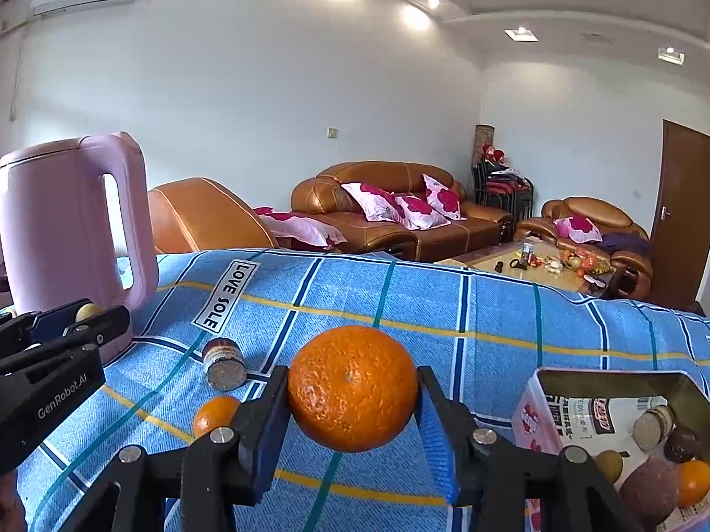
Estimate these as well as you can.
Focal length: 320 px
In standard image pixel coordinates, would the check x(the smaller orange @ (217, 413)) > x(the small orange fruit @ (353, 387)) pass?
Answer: no
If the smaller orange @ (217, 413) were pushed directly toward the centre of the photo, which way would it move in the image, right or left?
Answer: right
